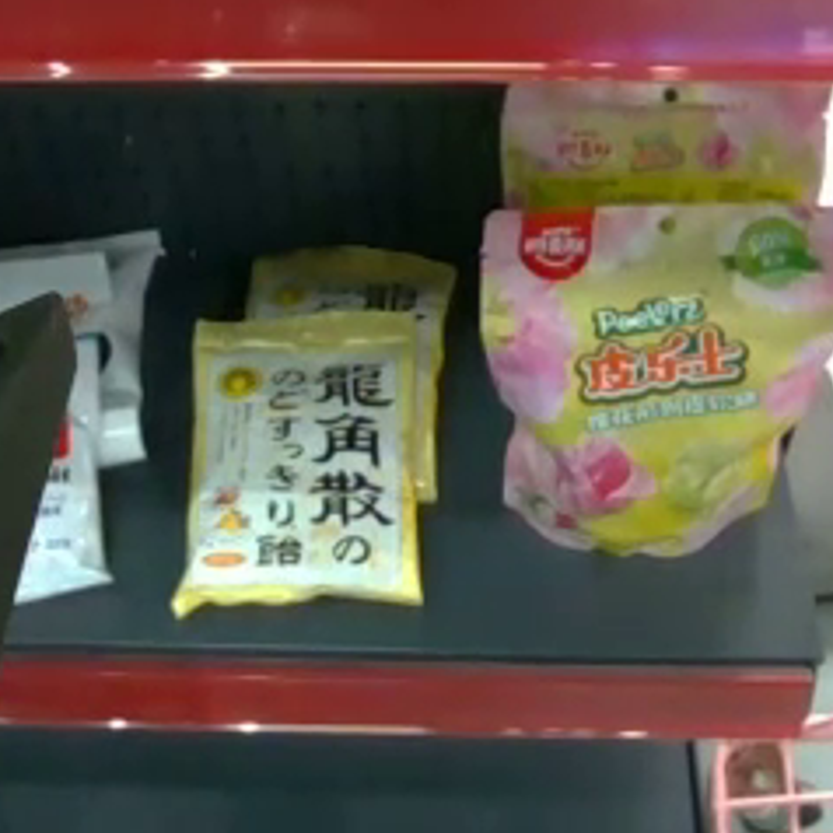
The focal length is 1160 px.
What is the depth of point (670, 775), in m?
0.950
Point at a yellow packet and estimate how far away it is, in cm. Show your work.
Pixel: (302, 379)
Opposite edges: (194, 465), (407, 459)
Apparent span = sqrt((407 - 194)**2 + (465 - 459)**2) = 213 px
Real span ~ 11.8 cm
Depth = focal length * real span / apparent span = 1160 * 11.8 / 213 = 64.3 cm
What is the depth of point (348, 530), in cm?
61.3
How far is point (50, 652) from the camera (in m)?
0.593
